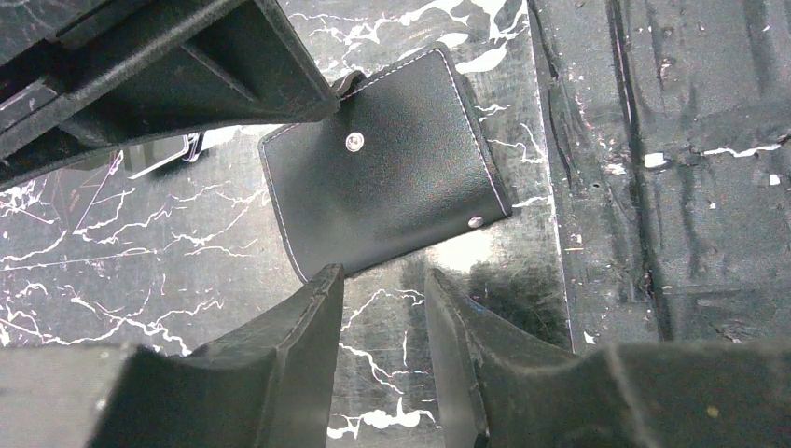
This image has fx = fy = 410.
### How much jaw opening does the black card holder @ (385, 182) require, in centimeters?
Probably around 10.3cm.

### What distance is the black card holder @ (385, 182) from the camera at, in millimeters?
About 177mm.

